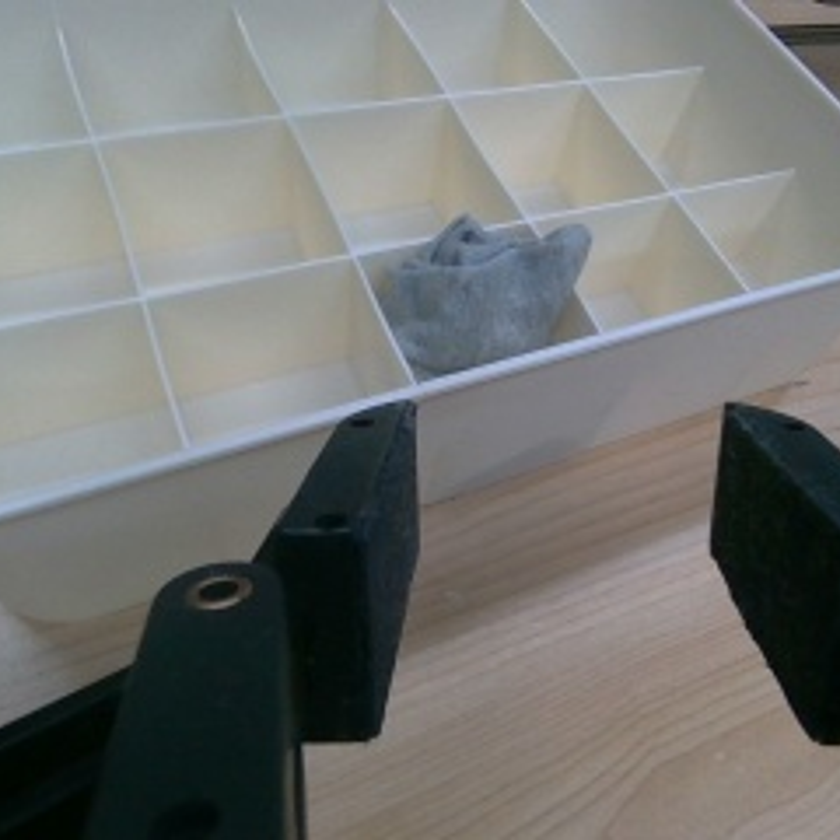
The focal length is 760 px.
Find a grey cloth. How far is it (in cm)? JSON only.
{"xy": [488, 292], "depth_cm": 20.4}
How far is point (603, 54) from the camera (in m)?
0.343
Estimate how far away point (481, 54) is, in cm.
32.9
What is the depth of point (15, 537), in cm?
14.3
